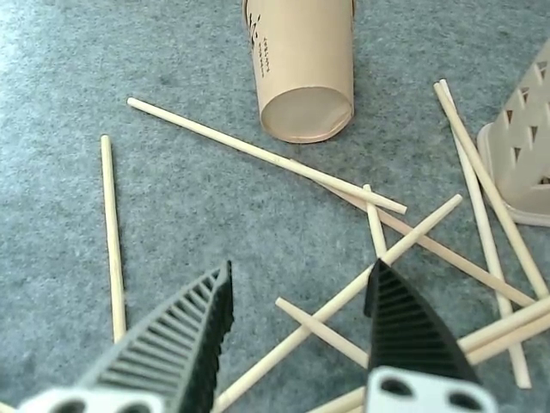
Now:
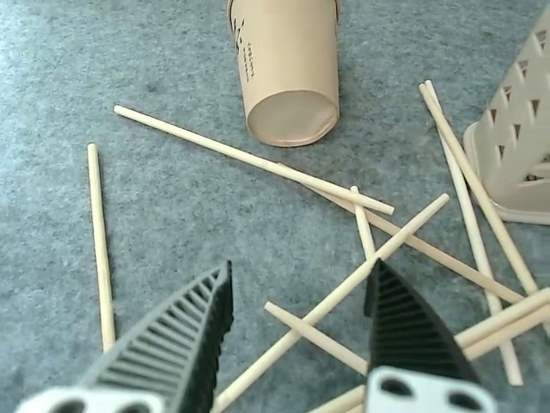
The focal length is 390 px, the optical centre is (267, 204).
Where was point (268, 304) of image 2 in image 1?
[279, 299]
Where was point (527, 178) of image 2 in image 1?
[541, 181]
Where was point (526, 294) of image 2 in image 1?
[537, 298]
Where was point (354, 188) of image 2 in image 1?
[367, 186]
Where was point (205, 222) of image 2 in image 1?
[217, 216]
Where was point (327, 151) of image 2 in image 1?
[340, 148]
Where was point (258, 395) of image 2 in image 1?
[266, 389]
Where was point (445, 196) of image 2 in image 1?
[458, 197]
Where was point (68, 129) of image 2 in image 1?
[81, 120]
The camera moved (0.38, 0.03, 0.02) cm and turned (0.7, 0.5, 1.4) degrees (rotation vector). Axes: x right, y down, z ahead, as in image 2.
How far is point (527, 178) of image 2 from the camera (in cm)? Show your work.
Same point in image 1: (541, 181)
Lens distortion: small
Without the rotation = (541, 181) rotated by (-0.7, -0.5, -1.4) degrees = (535, 179)
Disparity in x = 535 - 527 = 8 px, too small to triangulate
Depth by eye ~ 17.2 cm
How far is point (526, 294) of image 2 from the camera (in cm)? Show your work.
Same point in image 1: (537, 298)
Lens distortion: small
Without the rotation = (537, 298) rotated by (-0.7, -0.5, -1.4) degrees = (535, 296)
Disparity in x = 535 - 526 = 9 px, too small to triangulate
Depth by eye ~ 17.5 cm
